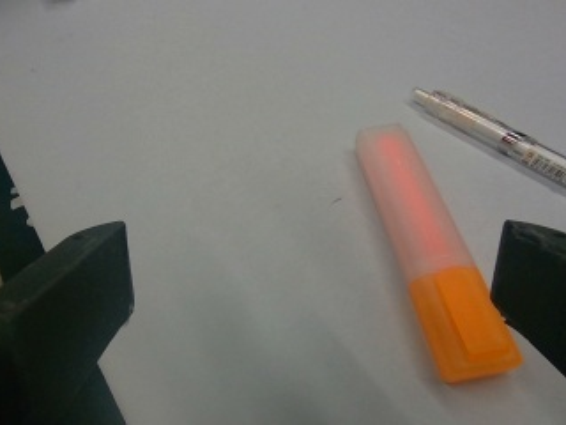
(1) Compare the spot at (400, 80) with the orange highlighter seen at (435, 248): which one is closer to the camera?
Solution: The orange highlighter seen at (435, 248).
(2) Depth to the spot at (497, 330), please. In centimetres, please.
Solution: 13.1 centimetres.
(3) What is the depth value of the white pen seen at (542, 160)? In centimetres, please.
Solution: 18.2 centimetres.
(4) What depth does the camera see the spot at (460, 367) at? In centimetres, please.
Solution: 12.9 centimetres.
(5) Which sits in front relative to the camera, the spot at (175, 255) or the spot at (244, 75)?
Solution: The spot at (175, 255).
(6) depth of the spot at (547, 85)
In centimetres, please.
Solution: 22.1 centimetres.
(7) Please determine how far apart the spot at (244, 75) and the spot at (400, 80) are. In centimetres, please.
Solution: 9.4 centimetres.
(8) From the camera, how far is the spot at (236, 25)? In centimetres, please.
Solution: 26.9 centimetres.
